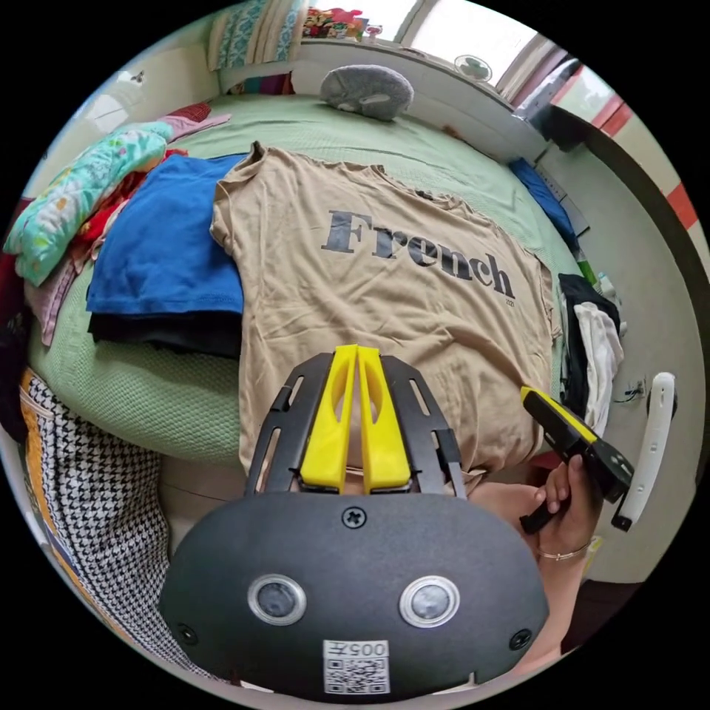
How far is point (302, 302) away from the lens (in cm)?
24.7

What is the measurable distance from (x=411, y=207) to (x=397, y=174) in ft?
0.471

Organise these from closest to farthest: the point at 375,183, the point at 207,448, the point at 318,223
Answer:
the point at 207,448 < the point at 318,223 < the point at 375,183

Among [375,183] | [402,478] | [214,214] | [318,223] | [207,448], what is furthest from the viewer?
[375,183]

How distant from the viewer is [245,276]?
0.190m

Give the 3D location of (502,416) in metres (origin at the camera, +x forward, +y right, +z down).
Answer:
(0.279, 0.232, 0.092)

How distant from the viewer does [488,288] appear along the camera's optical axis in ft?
1.080

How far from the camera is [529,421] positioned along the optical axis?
11.41 inches

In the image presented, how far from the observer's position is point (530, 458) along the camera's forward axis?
0.307 m

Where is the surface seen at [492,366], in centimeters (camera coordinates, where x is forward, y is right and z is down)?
(28.8, 21.1, 1.2)

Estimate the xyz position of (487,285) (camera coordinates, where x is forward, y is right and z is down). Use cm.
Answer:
(33.1, 24.3, -13.8)

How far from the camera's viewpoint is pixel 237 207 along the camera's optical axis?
19.7 cm

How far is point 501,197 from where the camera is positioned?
0.515m

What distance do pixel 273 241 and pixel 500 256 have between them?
0.456 m

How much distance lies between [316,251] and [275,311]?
0.109 m

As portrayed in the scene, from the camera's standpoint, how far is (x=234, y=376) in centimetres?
22.2

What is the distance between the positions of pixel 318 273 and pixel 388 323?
0.380 feet

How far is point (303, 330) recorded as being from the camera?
240 mm

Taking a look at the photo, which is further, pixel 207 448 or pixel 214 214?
pixel 207 448

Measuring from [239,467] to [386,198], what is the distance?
50.7 cm

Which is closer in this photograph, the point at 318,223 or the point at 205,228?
the point at 205,228

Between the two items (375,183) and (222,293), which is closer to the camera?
(222,293)

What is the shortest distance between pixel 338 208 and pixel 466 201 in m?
0.366
